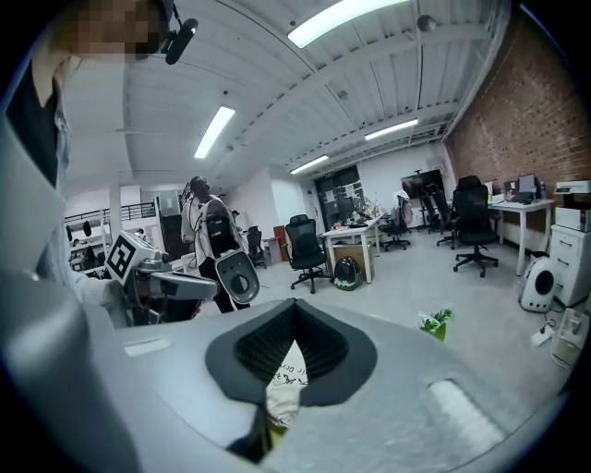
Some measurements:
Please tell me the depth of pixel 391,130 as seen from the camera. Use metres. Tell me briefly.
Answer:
2.20 m, roughly.
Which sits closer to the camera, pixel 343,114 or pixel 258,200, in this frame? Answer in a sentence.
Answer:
It's pixel 343,114.
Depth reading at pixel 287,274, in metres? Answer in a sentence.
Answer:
It's about 2.77 m away.
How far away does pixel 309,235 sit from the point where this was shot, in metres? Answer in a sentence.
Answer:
Its depth is about 2.27 m.
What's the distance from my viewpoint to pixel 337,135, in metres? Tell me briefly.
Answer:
Around 2.95 m.
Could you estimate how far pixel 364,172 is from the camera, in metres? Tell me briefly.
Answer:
Depth: 4.25 m.
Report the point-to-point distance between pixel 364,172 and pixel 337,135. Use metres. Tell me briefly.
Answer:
Somewhere around 1.87 m.
